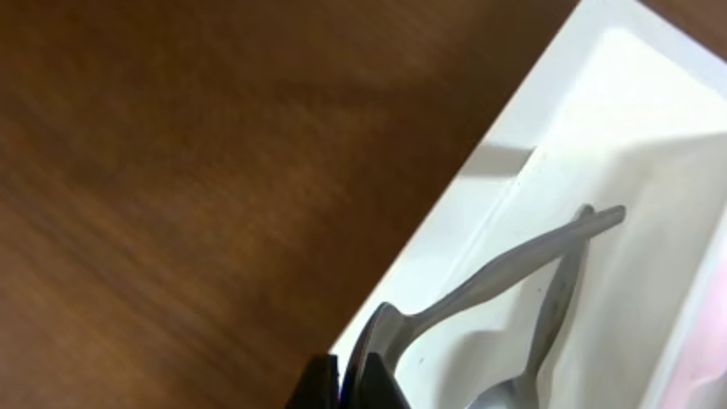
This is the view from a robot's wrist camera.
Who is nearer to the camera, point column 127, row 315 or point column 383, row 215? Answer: Point column 127, row 315.
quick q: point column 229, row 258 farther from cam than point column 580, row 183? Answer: No.
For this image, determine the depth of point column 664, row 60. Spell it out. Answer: Twenty-four centimetres.
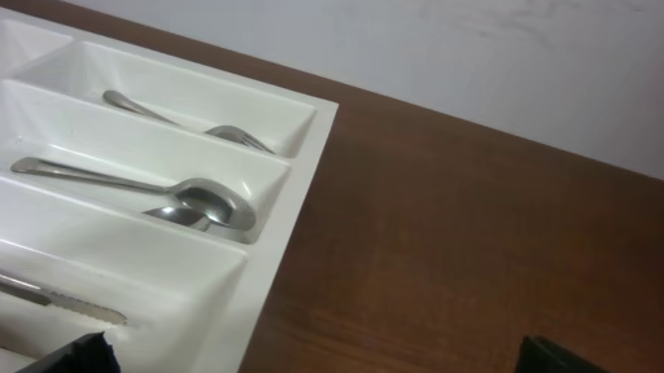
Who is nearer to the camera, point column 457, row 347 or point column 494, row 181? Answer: Point column 457, row 347.
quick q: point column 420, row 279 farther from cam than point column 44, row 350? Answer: Yes.
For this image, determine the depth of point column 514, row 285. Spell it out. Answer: Thirty-five centimetres.
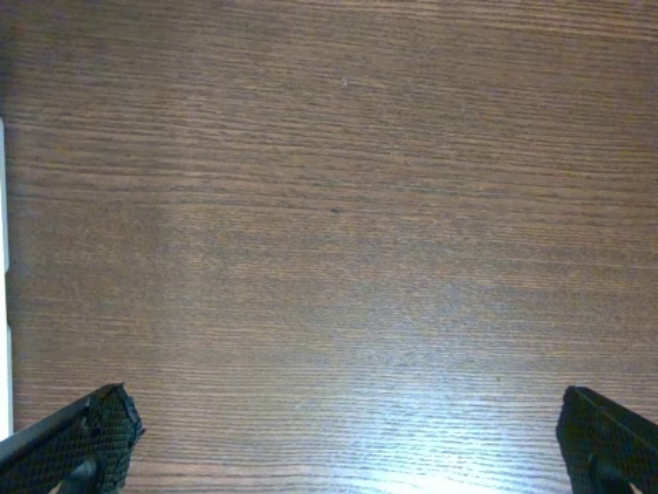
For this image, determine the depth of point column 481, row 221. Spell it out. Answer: Twenty-four centimetres.
